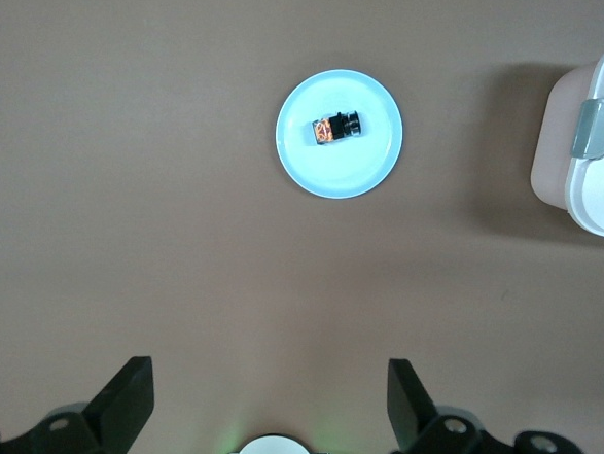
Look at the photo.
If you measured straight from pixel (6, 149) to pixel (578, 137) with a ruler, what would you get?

31.6 inches.

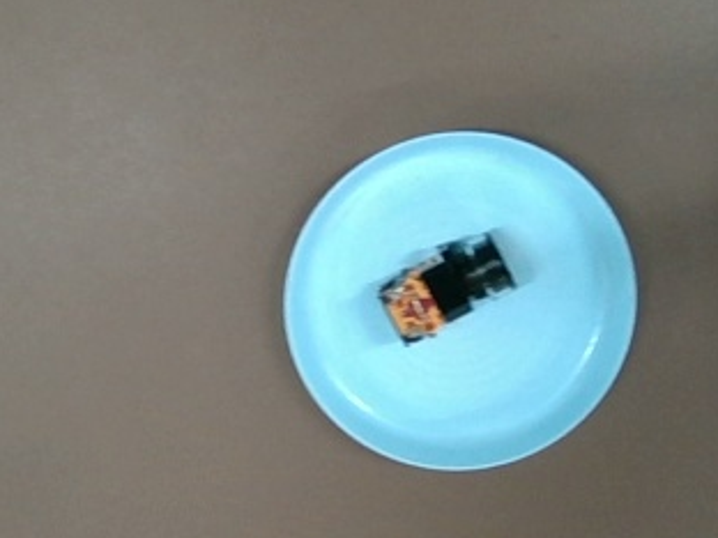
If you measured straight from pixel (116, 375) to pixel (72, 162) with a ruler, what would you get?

4.9 inches.

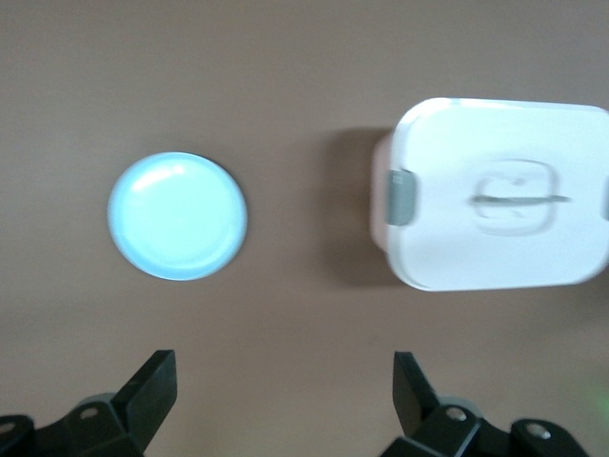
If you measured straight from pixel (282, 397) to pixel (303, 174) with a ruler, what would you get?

14.7 inches.

